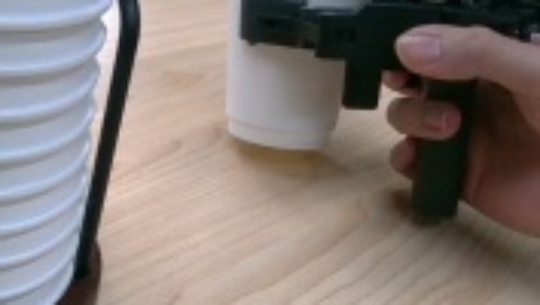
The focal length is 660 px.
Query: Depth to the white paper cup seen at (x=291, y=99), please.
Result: Looks like 35.9 cm.
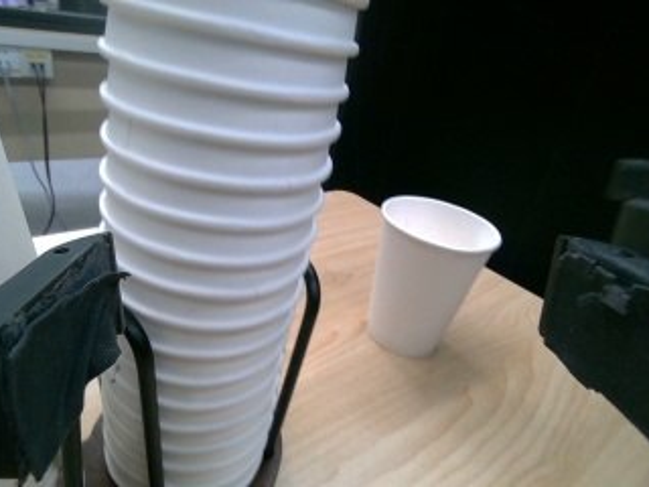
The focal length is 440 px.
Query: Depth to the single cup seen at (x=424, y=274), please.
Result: Looks like 32.1 cm.
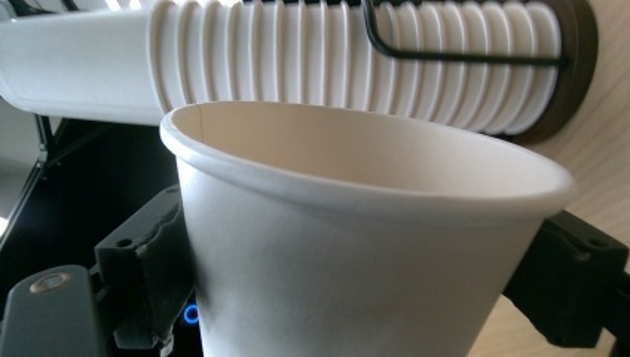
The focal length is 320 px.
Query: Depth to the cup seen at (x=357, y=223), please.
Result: Looks like 4.5 cm.
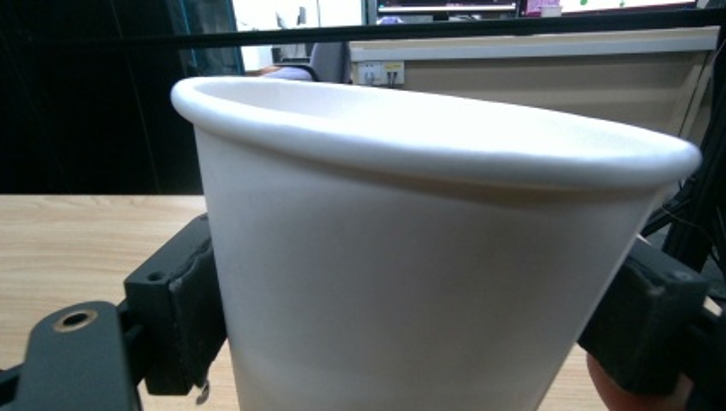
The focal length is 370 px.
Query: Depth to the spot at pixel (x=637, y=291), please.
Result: Looks like 6.6 cm.
